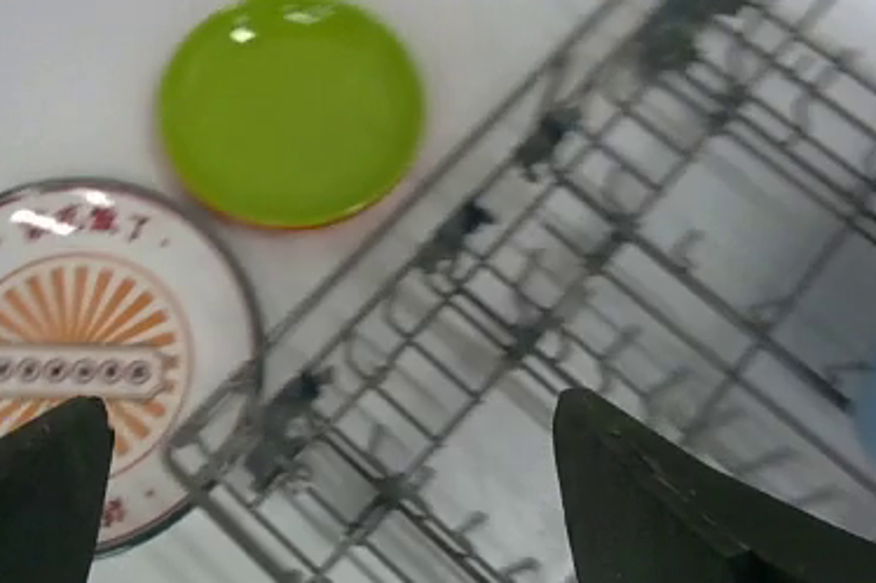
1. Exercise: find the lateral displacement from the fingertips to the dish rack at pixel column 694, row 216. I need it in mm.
193 mm to the right.
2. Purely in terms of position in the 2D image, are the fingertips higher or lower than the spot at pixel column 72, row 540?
Higher.
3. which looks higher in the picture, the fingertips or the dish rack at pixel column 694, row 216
The dish rack at pixel column 694, row 216.
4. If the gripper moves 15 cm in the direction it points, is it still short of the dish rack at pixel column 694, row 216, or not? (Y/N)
Y.
